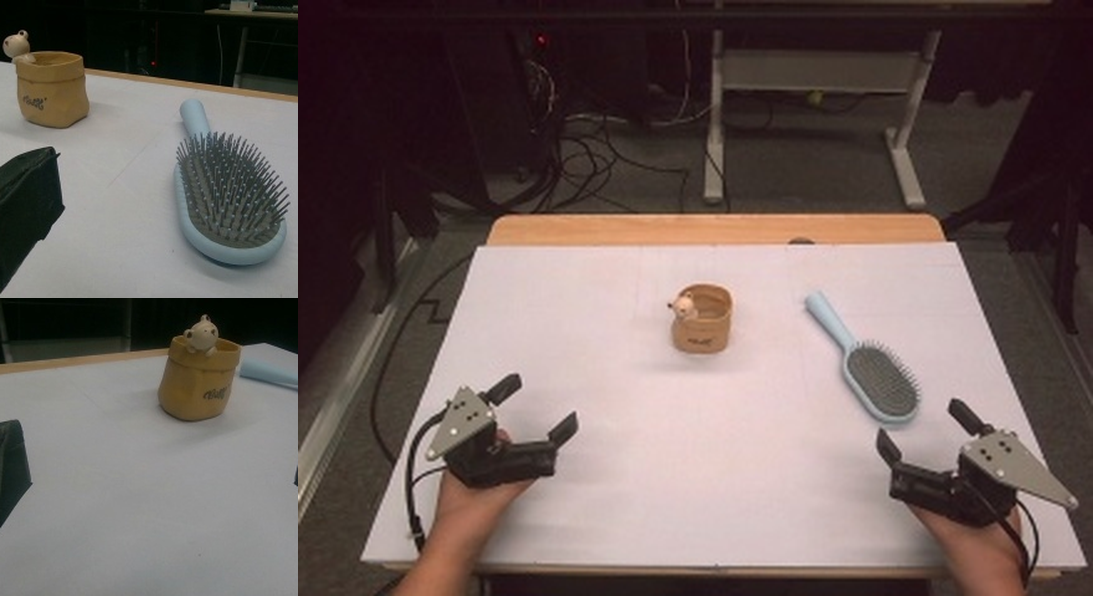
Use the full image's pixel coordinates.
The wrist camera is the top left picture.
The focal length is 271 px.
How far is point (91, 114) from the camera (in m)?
0.366
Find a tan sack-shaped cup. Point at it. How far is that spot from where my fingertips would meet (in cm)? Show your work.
Where the fingertips would meet: at (191, 164), depth ~ 11.2 cm
Tan sack-shaped cup: at (52, 89), depth ~ 30.3 cm
Forward = object depth - fingertip depth = 30.3 - 11.2 = 19.1 cm
Right of the fingertips ~ -14.0 cm
Down from the fingertips ~ -7.3 cm
Straight-line distance = sqrt(forward**2 + right**2 + down**2) = sqrt(19.1**2 + (-14.0)**2 + (-7.3)**2) = 24.8 cm
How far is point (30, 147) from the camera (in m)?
0.290
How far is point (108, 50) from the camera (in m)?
1.660
